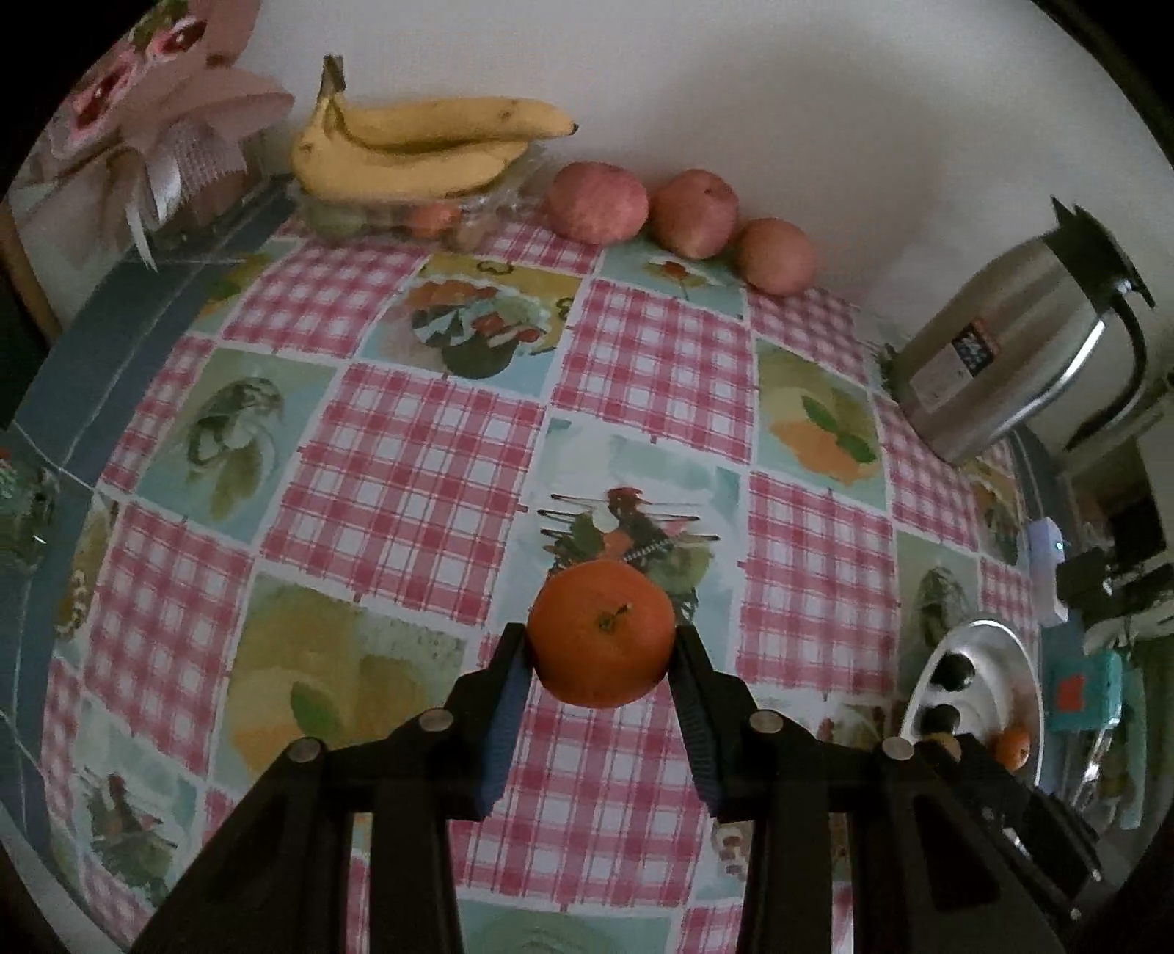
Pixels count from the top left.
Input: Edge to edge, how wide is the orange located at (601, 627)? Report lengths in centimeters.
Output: 3.6 centimeters
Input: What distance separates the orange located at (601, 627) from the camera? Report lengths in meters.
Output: 0.103 meters
